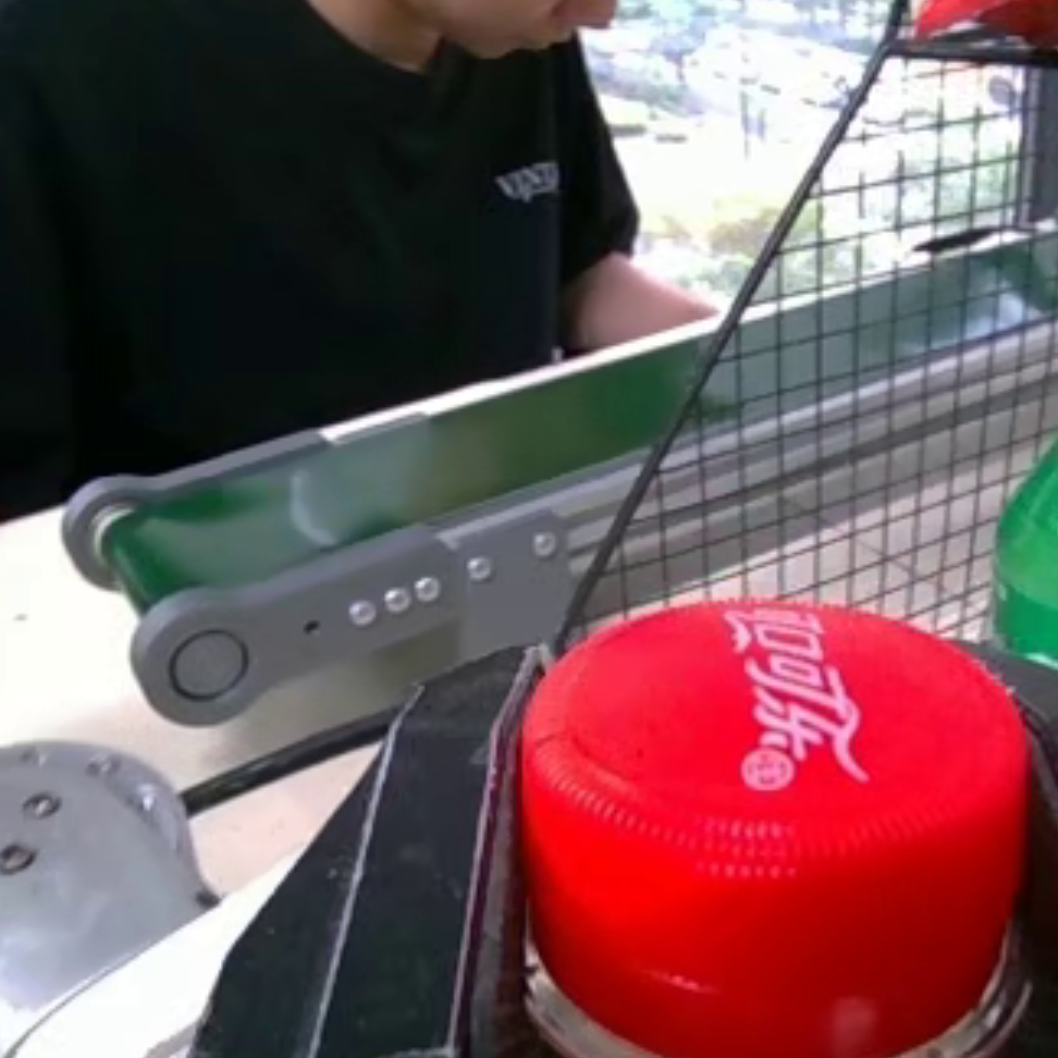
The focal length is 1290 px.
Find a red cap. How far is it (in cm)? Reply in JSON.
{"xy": [772, 798], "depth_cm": 6.9}
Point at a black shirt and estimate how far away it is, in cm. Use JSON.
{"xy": [213, 148], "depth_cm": 72.7}
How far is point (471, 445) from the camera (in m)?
0.465
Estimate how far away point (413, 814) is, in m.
0.072
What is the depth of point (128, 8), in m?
0.691
